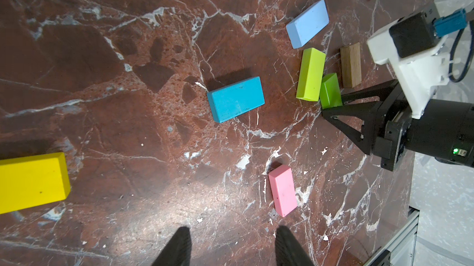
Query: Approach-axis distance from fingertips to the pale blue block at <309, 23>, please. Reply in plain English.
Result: About 197 mm.
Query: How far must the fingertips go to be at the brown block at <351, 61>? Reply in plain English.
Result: Roughly 302 mm.
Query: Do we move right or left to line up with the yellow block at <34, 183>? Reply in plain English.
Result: Should be left.
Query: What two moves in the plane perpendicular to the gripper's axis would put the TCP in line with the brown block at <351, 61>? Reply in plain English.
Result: It's 181 mm right and 49 mm up in the gripper's frame.
